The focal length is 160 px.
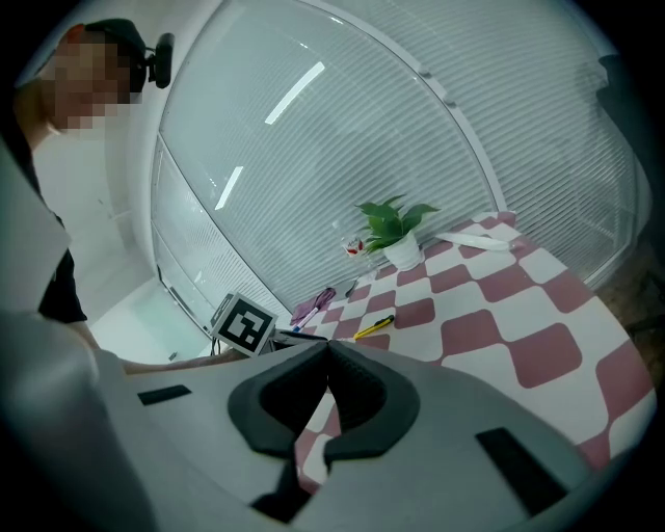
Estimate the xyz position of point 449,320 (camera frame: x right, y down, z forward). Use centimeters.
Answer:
(19.8, 9.6, 21.4)

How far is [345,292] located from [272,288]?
19.95 inches

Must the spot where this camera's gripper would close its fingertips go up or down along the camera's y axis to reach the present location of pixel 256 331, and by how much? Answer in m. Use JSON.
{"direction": "down", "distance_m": 0.035}

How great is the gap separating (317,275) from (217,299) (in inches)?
47.48

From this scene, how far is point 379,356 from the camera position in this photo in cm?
8.0

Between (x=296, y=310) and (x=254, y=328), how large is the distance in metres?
0.54

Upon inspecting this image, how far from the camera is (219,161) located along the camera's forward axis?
0.59m

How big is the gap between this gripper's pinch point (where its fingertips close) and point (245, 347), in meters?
0.12

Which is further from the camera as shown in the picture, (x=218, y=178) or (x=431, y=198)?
(x=218, y=178)

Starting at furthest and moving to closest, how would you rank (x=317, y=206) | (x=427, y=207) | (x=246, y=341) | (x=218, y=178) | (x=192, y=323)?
(x=192, y=323)
(x=218, y=178)
(x=317, y=206)
(x=427, y=207)
(x=246, y=341)

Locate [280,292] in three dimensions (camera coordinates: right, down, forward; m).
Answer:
(-0.288, 0.173, 0.882)

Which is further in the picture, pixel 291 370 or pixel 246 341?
pixel 246 341

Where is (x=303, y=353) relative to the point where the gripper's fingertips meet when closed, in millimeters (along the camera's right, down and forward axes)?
(-9, 3, -19)

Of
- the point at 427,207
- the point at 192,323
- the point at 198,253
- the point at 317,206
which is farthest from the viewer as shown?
the point at 192,323

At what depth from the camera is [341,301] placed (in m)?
0.54

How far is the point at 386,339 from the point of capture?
0.28 m

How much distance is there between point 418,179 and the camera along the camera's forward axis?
413 millimetres

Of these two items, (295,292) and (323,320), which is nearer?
(323,320)

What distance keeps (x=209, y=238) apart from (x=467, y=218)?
1322 millimetres

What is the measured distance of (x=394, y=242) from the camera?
387 millimetres

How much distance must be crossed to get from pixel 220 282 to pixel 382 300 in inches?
48.31

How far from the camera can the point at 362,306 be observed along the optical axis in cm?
43.5

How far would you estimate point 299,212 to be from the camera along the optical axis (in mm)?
606

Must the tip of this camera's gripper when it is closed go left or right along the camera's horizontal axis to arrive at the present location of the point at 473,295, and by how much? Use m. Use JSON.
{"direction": "right", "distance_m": 0.256}

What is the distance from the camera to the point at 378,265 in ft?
1.85

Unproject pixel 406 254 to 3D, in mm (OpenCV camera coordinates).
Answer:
(204, -23, 388)

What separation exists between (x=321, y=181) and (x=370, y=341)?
51.6cm
